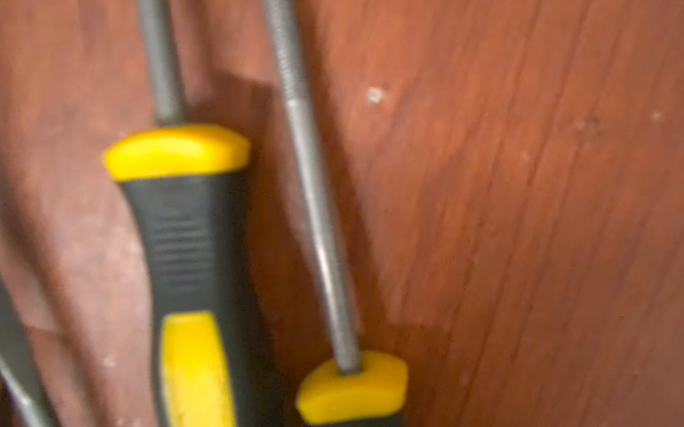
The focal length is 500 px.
Question: How far away does the point at (514, 168) sit from the point where this was shot (mm)? Leave out the unit.
Answer: 73

Question: For the log: distance between the point at (514, 168) and the point at (453, 309) (mm)? Leave out the unit.
Answer: 23

Question: is the point at (277, 268) closer than 200 mm to the camera
Yes or no?
Answer: yes

Question: The point at (361, 394) is how far from the camera (mm)? Leave out the unit.
Answer: 75

Question: 40 mm — is the point at (453, 309) closer than that to the camera? Yes or no?
Answer: no

Question: Give me the depth of the point at (484, 14). Use mm. Leave out the unit.
Answer: 69

Question: What depth does the camera see the point at (540, 22) at (mm)? Leave out the unit.
Answer: 68

